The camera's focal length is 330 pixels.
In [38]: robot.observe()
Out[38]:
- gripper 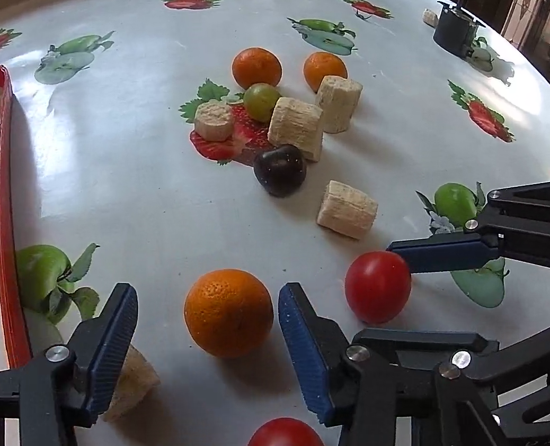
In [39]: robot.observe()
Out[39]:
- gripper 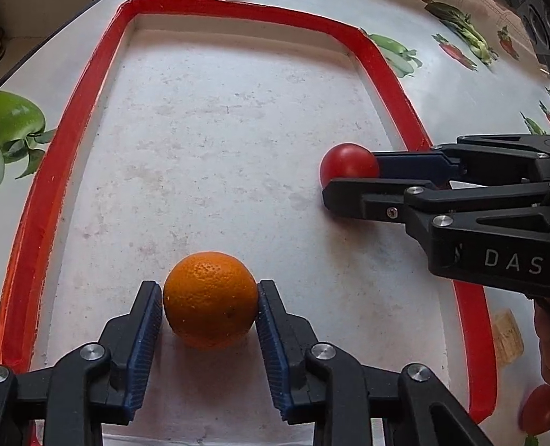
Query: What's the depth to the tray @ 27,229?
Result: Approximately 97 millimetres
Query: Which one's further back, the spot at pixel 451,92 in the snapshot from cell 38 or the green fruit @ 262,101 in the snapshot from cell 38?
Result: The spot at pixel 451,92 in the snapshot from cell 38
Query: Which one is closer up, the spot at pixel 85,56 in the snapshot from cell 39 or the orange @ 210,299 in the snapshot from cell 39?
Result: The orange @ 210,299 in the snapshot from cell 39
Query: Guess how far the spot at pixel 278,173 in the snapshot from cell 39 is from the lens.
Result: Approximately 176 millimetres
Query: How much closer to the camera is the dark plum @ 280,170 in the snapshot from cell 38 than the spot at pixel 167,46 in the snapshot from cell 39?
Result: 48 millimetres
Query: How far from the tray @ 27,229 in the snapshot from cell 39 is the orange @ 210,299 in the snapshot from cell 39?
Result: Approximately 75 millimetres
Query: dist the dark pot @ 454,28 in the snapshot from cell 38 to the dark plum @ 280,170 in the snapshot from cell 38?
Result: Approximately 384 millimetres
